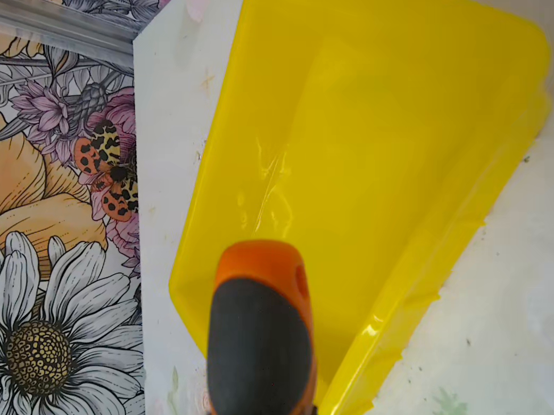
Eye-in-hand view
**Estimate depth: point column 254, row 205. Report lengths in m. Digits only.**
0.319

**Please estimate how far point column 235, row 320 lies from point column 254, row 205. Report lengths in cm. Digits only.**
24.2

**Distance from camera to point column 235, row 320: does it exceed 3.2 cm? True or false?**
True.

